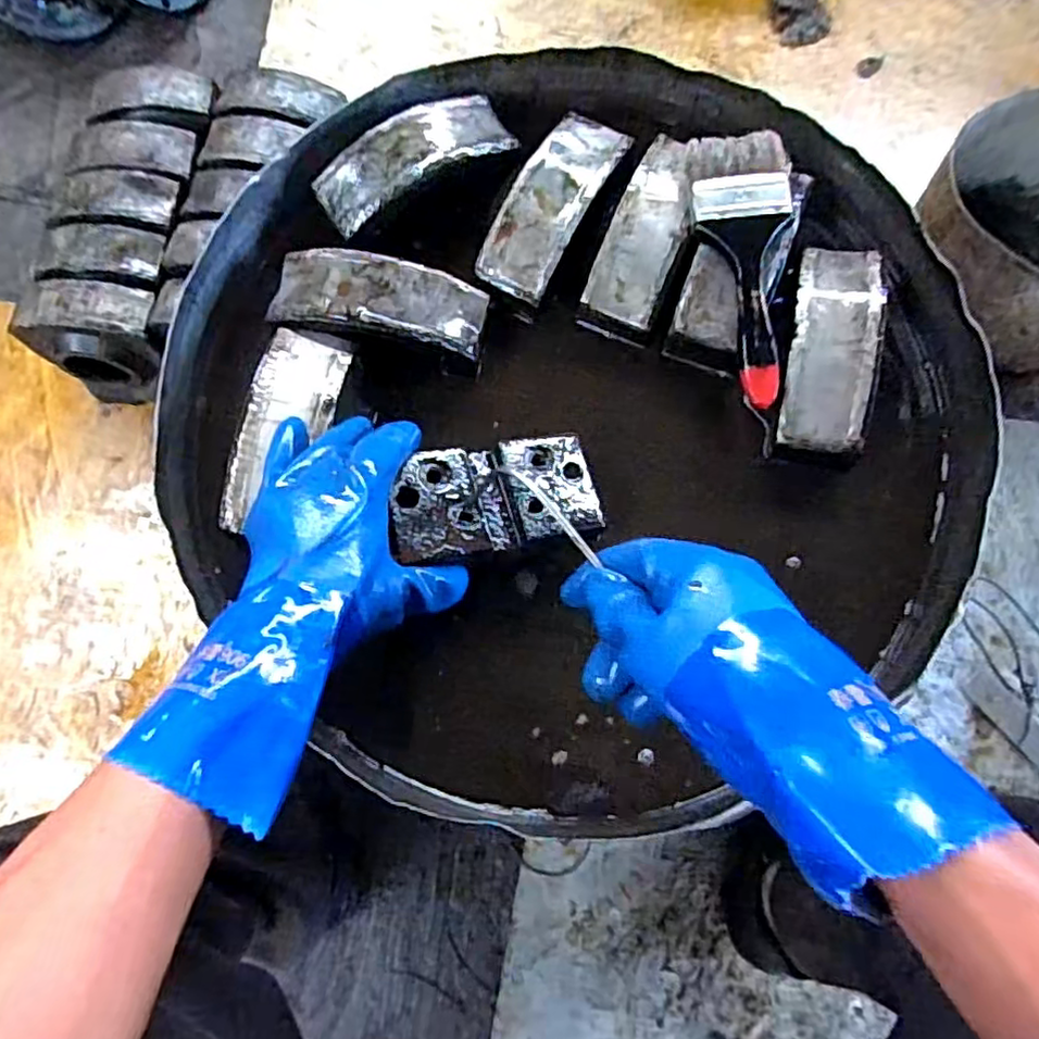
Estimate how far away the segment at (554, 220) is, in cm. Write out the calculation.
Edge pixels: (595, 122), (498, 289)
Actual span across the view ≈ 15.5 cm
Span in pixels = √((595 − 498)² + (289 − 122)²) = 193 px
Focal length ≈ 700 px
Depth = focal length × actual span / span in pixels = 700 × 15.5 / 193 = 56.2 cm
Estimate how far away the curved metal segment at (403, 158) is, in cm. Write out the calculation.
Edge pixels: (319, 204), (493, 109)
Actual span across the view ≈ 15.5 cm
Span in pixels = √((493 − 319)² + (204 − 109)²) = 198 px
Depth = focal length × actual span / span in pixels = 700 × 15.5 / 198 = 54.8 cm
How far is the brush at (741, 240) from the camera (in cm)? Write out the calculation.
Edge pixels: (757, 169), (757, 413)
Actual span across the view ≈ 17.2 cm
Span in pixels = 413 − 169 = 244 px
Depth = focal length × actual span / span in pixels = 700 × 17.2 / 244 = 49.3 cm
